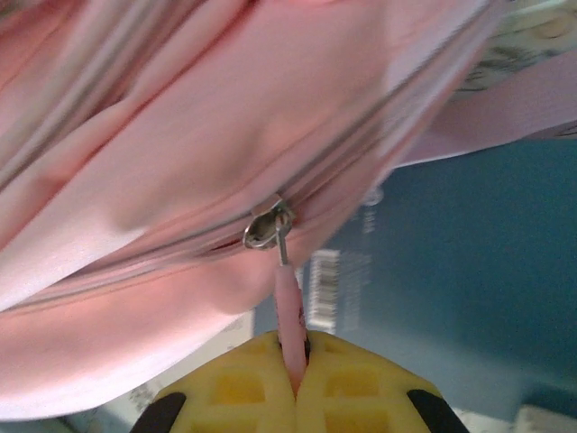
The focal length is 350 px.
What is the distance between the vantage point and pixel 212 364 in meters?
0.073

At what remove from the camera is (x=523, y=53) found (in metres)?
0.125

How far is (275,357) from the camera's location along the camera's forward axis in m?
0.076

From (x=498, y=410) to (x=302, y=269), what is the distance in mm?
81

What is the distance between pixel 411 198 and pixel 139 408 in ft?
0.609

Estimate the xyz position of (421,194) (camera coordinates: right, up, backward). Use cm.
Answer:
(4.6, 0.8, -12.3)

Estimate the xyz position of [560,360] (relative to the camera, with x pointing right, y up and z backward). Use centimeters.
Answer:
(8.2, -4.4, -10.6)

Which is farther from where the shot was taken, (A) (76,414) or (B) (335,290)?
(A) (76,414)

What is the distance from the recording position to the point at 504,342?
0.368ft

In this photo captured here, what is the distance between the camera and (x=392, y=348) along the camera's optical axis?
127 millimetres

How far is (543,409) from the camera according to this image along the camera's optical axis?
0.108m

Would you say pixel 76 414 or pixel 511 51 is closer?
pixel 511 51

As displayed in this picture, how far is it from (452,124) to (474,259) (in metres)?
0.051

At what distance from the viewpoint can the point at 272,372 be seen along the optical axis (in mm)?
70

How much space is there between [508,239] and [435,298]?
3.0cm

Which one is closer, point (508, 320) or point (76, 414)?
point (508, 320)

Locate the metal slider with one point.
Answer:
(267, 226)

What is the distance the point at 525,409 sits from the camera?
11.0 centimetres

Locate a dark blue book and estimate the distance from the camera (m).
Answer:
(451, 271), 0.119 m
